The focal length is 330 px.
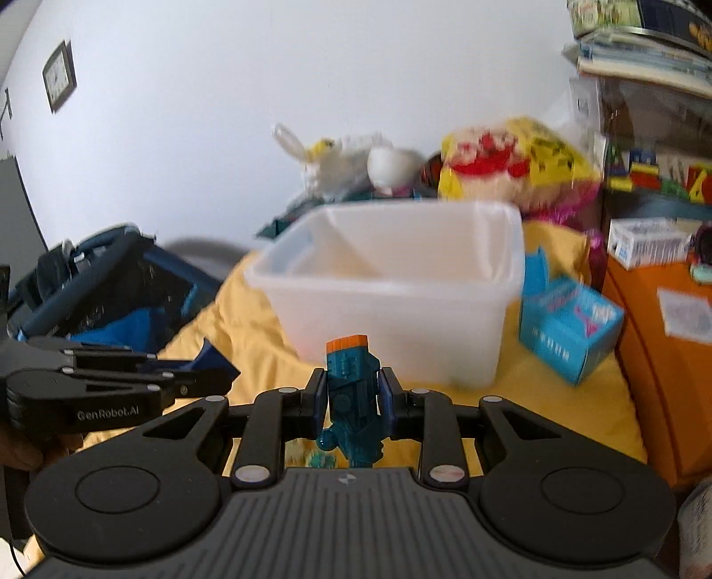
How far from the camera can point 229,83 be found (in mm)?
583

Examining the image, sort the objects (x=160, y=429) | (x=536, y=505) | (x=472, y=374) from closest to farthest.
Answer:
(x=536, y=505)
(x=160, y=429)
(x=472, y=374)

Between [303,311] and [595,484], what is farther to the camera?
[303,311]

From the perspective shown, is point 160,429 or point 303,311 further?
point 303,311

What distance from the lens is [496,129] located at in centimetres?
41.1

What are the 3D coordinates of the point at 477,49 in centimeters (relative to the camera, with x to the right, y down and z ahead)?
(21.8, -44.9, 43.7)

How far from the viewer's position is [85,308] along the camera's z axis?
1.383 ft

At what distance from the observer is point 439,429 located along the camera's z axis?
0.241ft

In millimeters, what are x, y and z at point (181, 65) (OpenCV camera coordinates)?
(-417, -562, 562)

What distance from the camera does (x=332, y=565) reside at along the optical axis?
0.117ft

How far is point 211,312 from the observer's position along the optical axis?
1.587 ft

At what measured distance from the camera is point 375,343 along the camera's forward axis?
30.1 centimetres

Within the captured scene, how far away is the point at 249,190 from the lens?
75.6 cm

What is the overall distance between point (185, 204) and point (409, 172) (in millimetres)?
646

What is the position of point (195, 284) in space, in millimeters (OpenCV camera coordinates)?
(-390, -40, 743)

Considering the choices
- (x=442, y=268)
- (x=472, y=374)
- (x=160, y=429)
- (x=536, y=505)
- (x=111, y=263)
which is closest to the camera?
(x=536, y=505)

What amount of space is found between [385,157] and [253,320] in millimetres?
343

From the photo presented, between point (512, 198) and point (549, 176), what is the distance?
6.0 cm

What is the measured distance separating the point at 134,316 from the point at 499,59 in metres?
0.86

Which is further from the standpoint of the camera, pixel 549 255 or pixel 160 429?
pixel 549 255

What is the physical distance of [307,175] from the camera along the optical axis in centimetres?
54.6

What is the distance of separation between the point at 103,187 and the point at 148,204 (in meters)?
0.24

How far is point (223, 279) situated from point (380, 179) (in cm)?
64.7
